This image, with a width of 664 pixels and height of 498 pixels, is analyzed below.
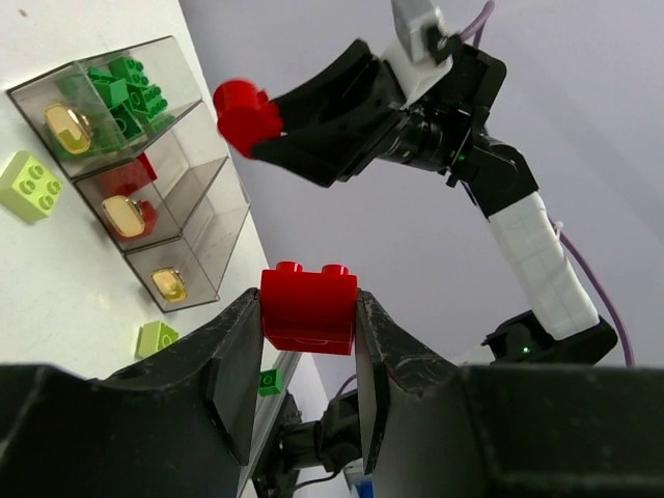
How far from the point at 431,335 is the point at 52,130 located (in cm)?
72.3

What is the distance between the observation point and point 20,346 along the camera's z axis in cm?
26.8

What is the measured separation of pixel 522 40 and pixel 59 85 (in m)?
0.702

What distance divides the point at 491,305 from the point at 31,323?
75.0cm

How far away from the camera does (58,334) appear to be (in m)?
0.298

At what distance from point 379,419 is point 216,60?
0.825 meters

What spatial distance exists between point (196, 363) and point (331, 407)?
0.546 m

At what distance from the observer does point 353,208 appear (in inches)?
31.50

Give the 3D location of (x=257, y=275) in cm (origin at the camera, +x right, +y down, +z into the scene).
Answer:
(-11.6, 3.9, 71.3)

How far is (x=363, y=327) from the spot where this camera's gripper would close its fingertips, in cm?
4.7

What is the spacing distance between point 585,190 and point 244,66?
0.663 m

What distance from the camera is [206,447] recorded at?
74mm

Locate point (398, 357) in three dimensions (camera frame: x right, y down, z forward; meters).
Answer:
(0.015, 0.021, 0.084)

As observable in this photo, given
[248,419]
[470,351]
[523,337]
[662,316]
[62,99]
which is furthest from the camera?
[662,316]

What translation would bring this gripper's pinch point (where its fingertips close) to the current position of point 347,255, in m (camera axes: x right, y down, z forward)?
(0.051, -0.011, 0.673)

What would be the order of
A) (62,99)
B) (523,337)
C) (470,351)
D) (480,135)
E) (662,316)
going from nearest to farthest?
(62,99) < (480,135) < (523,337) < (470,351) < (662,316)

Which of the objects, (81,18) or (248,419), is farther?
(81,18)

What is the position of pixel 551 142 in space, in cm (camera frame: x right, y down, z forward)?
(40.1, -19.4, 71.2)

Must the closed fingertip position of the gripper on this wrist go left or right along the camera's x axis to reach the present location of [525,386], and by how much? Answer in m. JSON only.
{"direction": "right", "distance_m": 0.022}

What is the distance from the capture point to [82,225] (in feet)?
1.146

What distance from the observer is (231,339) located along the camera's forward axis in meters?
0.095

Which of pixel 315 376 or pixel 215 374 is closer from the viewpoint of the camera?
pixel 215 374

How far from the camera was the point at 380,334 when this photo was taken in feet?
0.321

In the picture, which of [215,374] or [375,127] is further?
[375,127]

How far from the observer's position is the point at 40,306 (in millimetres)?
290

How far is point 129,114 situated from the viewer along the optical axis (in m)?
0.373

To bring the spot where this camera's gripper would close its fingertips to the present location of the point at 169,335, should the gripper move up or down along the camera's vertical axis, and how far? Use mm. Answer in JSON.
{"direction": "down", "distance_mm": 64}
